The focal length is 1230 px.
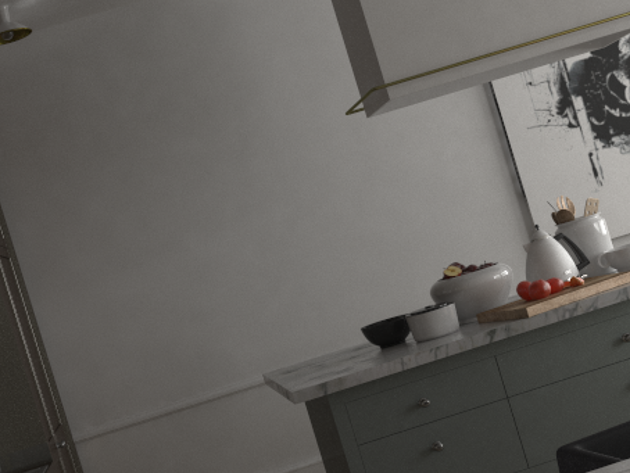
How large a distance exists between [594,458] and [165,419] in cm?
334

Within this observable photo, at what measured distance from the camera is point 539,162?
564 centimetres

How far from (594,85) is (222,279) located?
6.25 ft

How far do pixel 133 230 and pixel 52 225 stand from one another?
1.18ft

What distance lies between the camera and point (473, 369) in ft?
12.1

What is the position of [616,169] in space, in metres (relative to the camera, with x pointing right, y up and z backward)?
(1.37, 0.30, -5.69)

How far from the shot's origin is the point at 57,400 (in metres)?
5.28

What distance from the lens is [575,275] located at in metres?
4.09

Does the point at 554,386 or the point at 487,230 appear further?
the point at 487,230

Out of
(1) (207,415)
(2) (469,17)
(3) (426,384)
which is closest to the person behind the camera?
(3) (426,384)

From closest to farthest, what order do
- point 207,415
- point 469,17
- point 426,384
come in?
1. point 426,384
2. point 469,17
3. point 207,415

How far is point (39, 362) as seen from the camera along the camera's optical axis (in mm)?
5203

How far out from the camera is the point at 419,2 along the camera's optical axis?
4007 millimetres

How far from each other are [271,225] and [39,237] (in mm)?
1027

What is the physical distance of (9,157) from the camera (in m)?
5.36

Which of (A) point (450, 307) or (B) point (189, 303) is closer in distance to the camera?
(A) point (450, 307)

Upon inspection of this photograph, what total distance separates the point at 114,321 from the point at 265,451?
0.89 meters

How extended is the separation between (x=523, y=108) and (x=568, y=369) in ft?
7.08

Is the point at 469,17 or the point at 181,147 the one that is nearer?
the point at 469,17

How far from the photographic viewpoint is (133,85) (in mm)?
5452

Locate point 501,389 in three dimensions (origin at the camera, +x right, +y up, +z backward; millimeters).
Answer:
(556, -457, -3699)

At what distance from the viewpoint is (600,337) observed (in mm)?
3748

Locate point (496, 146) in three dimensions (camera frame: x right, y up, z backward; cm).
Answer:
(82, 41, -566)
